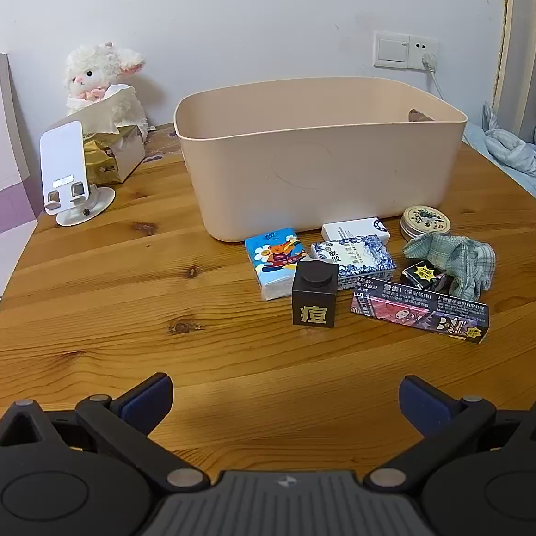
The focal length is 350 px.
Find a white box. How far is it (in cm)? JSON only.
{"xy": [365, 227], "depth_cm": 33.2}
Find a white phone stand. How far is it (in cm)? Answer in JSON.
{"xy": [69, 198], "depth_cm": 36.1}
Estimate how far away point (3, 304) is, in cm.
30.4
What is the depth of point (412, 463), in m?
0.064
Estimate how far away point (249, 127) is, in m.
0.427
